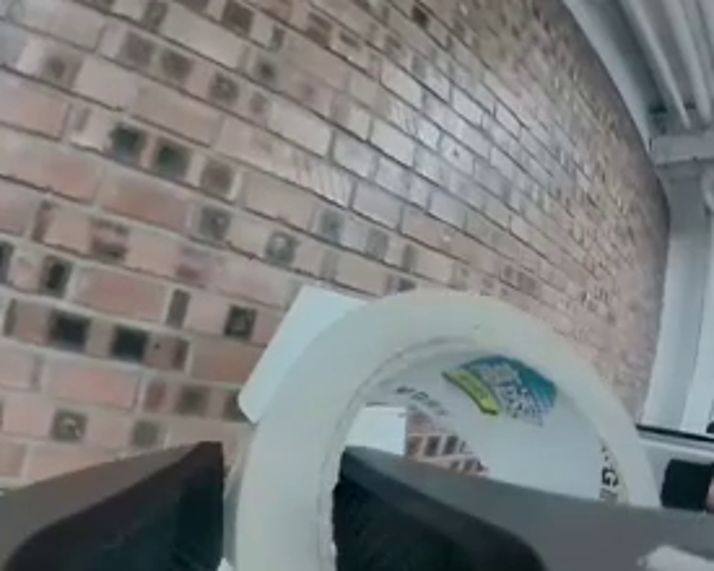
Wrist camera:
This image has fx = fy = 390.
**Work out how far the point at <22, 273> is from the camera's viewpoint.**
It's 330 millimetres away.

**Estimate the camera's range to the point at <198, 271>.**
471 millimetres.

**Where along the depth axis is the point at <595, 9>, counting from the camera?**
The point at <595, 9> sits about 1501 millimetres away.

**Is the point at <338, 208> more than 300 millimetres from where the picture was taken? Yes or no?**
Yes

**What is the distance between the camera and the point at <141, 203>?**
The point at <141, 203> sits about 413 millimetres away.

